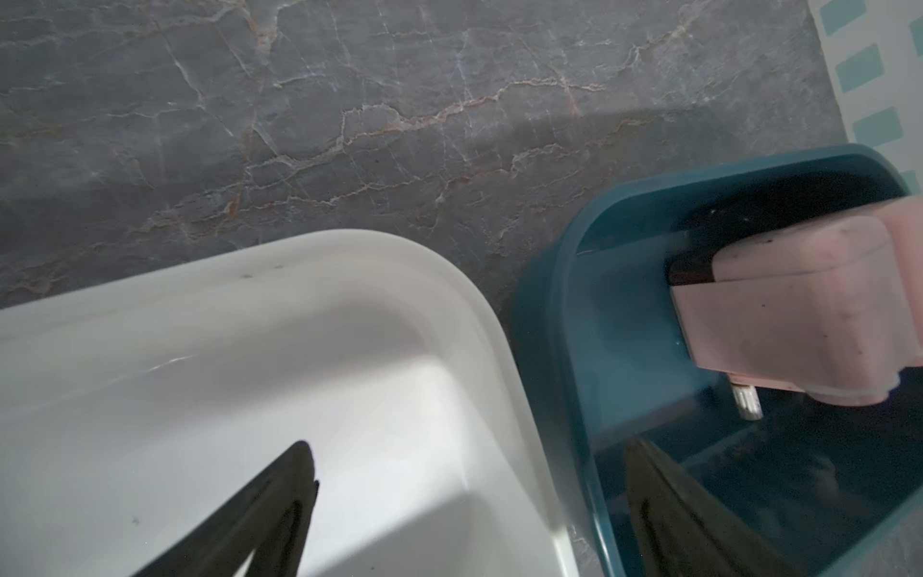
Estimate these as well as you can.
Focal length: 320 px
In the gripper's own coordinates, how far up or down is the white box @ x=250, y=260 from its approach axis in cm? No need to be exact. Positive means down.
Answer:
-5
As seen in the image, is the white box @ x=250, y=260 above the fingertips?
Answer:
yes
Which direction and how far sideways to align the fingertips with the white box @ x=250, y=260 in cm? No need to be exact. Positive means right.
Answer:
-6
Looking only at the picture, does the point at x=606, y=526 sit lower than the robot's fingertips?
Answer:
yes
